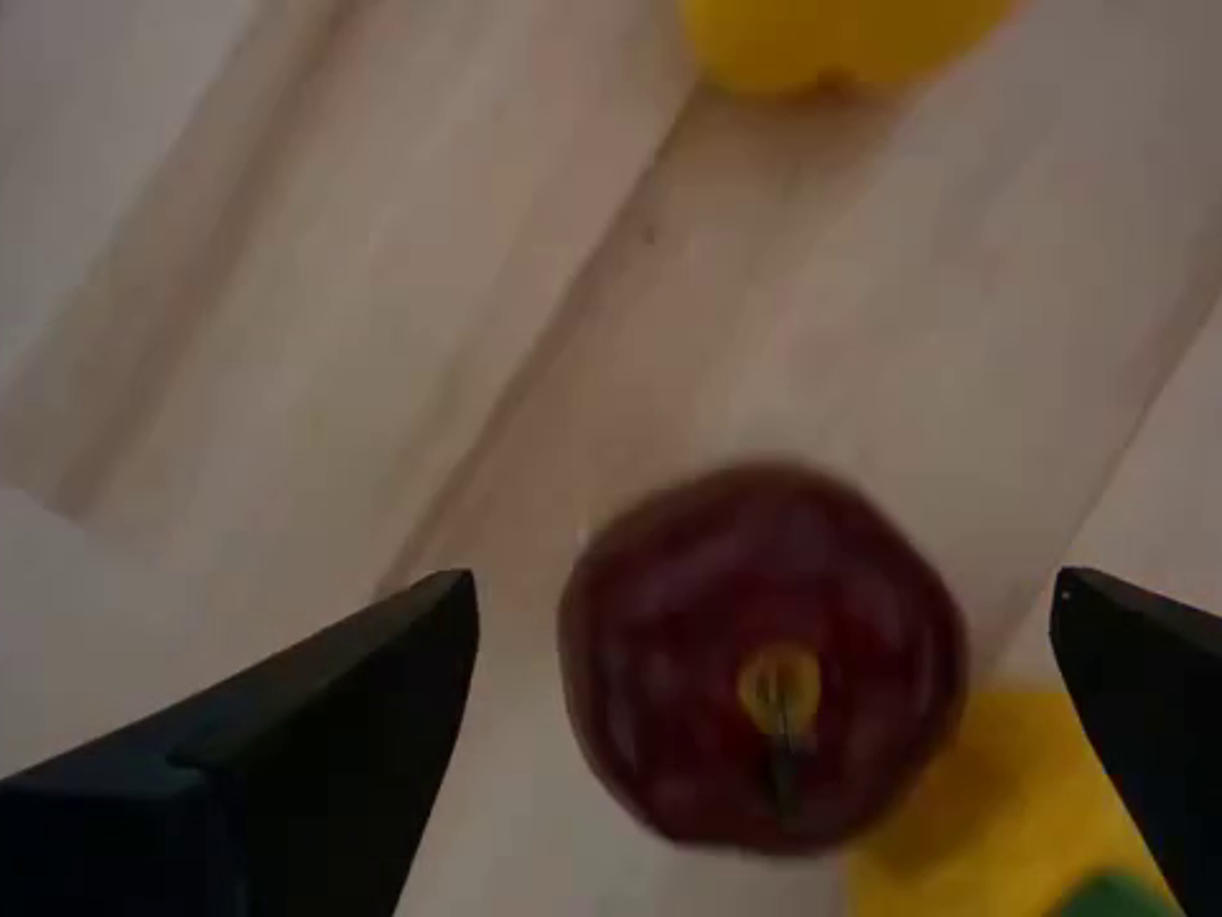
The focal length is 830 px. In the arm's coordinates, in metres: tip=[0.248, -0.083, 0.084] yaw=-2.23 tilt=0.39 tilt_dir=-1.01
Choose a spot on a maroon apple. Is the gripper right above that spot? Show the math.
Maroon apple: at (759, 587)
Where the gripper would land: (731, 578)
Error right in the image ≈ 0.005 m
Error up in the image ≈ -0.002 m
Image right, in the arm's axes = (cos(yaw), sin(yaw)) = (cos(-2.23), sin(-2.23)) = (-0.612, -0.790)
Image up, in the arm's axes = (-sin(yaw), cos(yaw)) = (0.790, -0.612)
Move = error right × image right + error up × image up = 0.005 × (-0.612, -0.790) + (-0.002) × (0.790, -0.612) = (-0.005, -0.003) m
Target = tip + move = (0.248, -0.083) + (-0.005, -0.003) = (0.243, -0.086) m
Length of the move = √((-0.005)² + (-0.003)²) = 0.006 m
Lined up (within 0.02 m)? 0.006 < 0.02, so yes
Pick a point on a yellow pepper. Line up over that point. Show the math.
Yellow pepper: at (777, 47)
Where the gripper would land: (731, 578)
Error right in the image ≈ 0.012 m
Error up in the image ≈ 0.102 m
Image right, in the arm's axes = (cos(yaw), sin(yaw)) = (cos(-2.23), sin(-2.23)) = (-0.612, -0.790)
Image up, in the arm's axes = (-sin(yaw), cos(yaw)) = (0.790, -0.612)
Move = error right × image right + error up × image up = 0.012 × (-0.612, -0.790) + 0.102 × (0.790, -0.612) = (0.073, -0.072) m
Target = tip + move = (0.248, -0.083) + (0.073, -0.072) = (0.321, -0.155) m
Length of the move = √(0.073² + (-0.072)²) = 0.103 m
Already lined up (within 0.02 m)? 0.103 ≥ 0.02, so no
